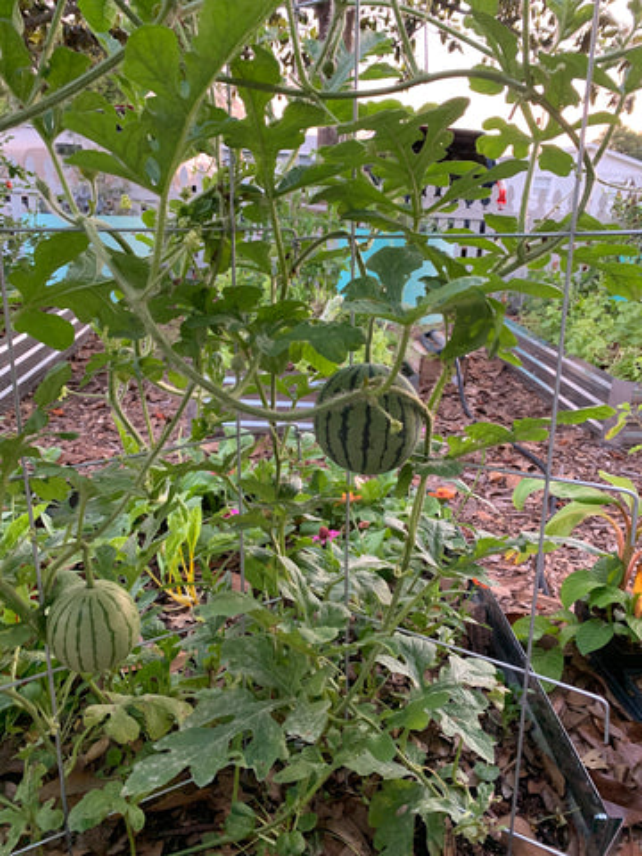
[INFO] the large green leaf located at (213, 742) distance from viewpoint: 95.3 centimeters
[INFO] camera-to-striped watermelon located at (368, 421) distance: 89.0 centimeters
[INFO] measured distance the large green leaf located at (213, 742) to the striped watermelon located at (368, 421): 37.7 centimeters
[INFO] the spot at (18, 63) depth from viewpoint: 81.4 centimeters
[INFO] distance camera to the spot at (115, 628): 94.5 centimeters
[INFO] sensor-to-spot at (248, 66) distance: 81.7 centimeters
